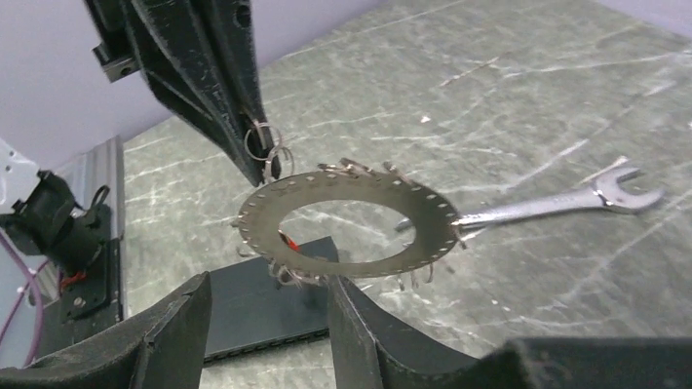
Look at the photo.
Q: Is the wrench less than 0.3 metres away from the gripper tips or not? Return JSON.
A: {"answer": false}
